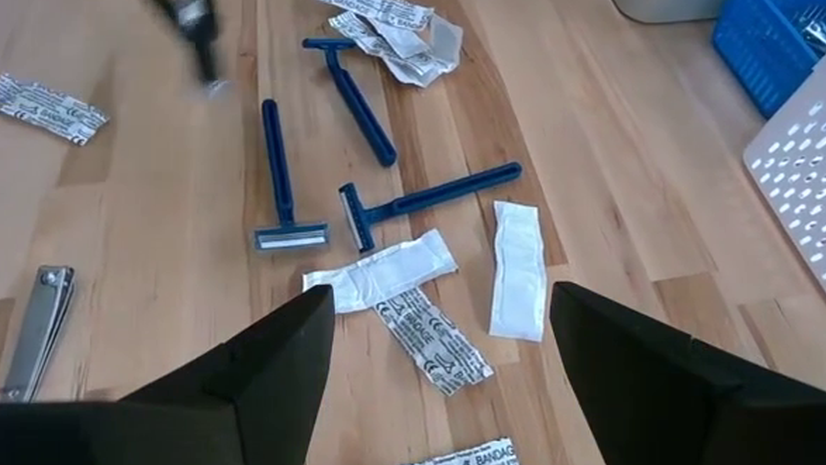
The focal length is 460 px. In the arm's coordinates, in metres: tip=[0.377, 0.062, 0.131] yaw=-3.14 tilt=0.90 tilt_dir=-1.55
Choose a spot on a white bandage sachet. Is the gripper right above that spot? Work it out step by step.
White bandage sachet: pixel (521, 278)
Where the gripper would land: (433, 399)
Error right in the picture ≈ 0.050 m
Error up in the picture ≈ 0.061 m
Picture right, in the arm's axes = (cos(yaw), sin(yaw)) = (cos(-3.14), sin(-3.14)) = (-1.000, -0.002)
Picture up, in the arm's axes = (-sin(yaw), cos(yaw)) = (0.002, -1.000)
Move = error right * picture right + error up * picture up = 0.050 * (-1.000, -0.002) + 0.061 * (0.002, -1.000) = (-0.050, -0.061) m
Goal = tip + move = (0.377, 0.062) + (-0.050, -0.061) = (0.327, 0.001) m
Length of the move = sqrt((-0.050)^2 + (-0.061)^2) = 0.079 m
Lined up (within 0.02 m)? 0.079 >= 0.02, so no
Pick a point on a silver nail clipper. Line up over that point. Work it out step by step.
Silver nail clipper: pixel (52, 289)
Where the gripper would land: (433, 399)
Error right in the picture ≈ -0.198 m
Error up in the picture ≈ 0.048 m
Picture right, in the arm's axes = (cos(yaw), sin(yaw)) = (cos(-3.14), sin(-3.14)) = (-1.000, -0.002)
Picture up, in the arm's axes = (-sin(yaw), cos(yaw)) = (0.002, -1.000)
Move = error right * picture right + error up * picture up = -0.198 * (-1.000, -0.002) + 0.048 * (0.002, -1.000) = (0.198, -0.048) m
Goal = tip + move = (0.377, 0.062) + (0.198, -0.048) = (0.575, 0.014) m
Length of the move = sqrt(0.198^2 + (-0.048)^2) = 0.204 m
Lined up before the move (within 0.02 m)? 0.204 >= 0.02, so no
